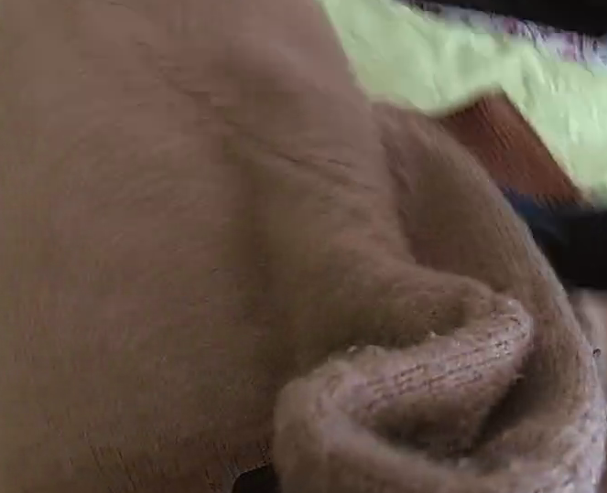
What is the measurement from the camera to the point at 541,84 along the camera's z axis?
15.81 inches

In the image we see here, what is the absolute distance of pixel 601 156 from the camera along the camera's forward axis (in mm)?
392

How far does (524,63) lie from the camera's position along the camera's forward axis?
15.94 inches

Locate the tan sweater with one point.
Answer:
[175, 178]

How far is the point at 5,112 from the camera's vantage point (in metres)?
0.16

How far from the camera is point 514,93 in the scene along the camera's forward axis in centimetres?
38.4

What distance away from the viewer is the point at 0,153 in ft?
0.51

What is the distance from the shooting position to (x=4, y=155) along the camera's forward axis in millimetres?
155
